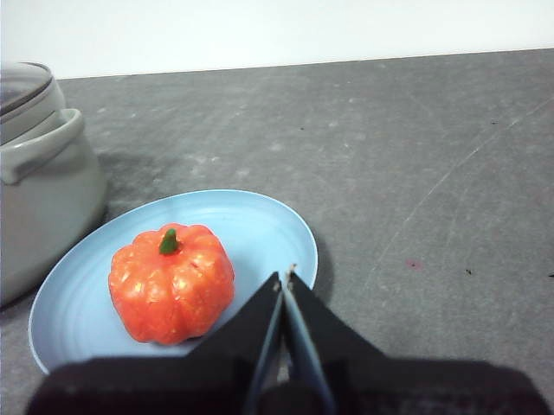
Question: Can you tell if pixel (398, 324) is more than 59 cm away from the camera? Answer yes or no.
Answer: no

